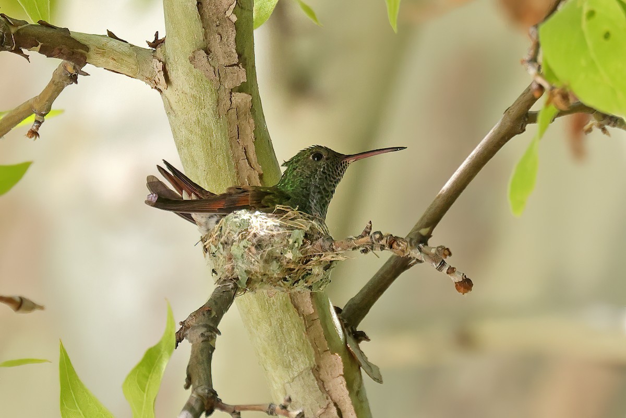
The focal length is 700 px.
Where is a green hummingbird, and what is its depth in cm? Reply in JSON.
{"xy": [288, 192], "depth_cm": 24.5}
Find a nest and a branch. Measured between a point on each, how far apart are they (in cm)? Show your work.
Nest: at (269, 251), depth ~ 20.6 cm
Branch: at (443, 204), depth ~ 21.0 cm
Offset in the image plane ~ 5.4 cm
Depth offset = 21.0 - 20.6 = 0.4 cm
Straight-line distance = sqrt(offset in the image plane**2 + depth offset**2) = sqrt(5.4**2 + 0.4**2) = 5.4 cm
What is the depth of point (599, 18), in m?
0.122
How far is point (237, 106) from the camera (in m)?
0.213
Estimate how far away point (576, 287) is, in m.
0.346
